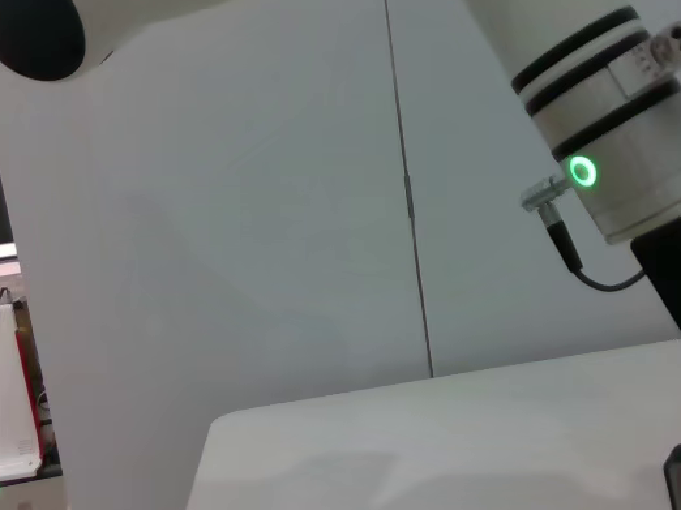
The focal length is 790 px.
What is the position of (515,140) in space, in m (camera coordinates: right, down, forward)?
(0.165, -0.108, 0.738)

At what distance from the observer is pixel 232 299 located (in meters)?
0.76

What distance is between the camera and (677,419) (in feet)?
1.96

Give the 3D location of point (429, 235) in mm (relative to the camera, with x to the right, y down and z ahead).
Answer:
(85, -19, 749)

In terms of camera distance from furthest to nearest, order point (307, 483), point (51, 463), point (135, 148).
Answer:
1. point (51, 463)
2. point (135, 148)
3. point (307, 483)

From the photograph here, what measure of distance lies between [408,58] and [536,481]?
39.1 cm

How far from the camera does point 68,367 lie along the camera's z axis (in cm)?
77.4

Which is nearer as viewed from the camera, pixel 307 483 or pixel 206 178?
pixel 307 483

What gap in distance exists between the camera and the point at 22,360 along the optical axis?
6.823 ft

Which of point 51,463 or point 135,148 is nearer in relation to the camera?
point 135,148

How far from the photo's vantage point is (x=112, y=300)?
2.496ft

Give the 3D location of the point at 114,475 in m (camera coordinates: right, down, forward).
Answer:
(-0.220, 0.215, 0.789)

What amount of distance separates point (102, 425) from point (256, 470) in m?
0.23

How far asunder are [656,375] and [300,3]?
459 mm

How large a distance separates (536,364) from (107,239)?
424 mm

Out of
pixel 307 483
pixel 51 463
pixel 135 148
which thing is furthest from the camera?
pixel 51 463

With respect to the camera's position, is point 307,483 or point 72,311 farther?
point 72,311

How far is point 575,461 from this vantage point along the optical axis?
559 millimetres

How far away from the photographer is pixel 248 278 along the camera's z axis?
2.475ft

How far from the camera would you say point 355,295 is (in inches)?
29.83

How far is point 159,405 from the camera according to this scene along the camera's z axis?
0.78m

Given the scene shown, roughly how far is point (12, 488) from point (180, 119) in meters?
1.63

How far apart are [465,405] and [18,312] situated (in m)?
1.65
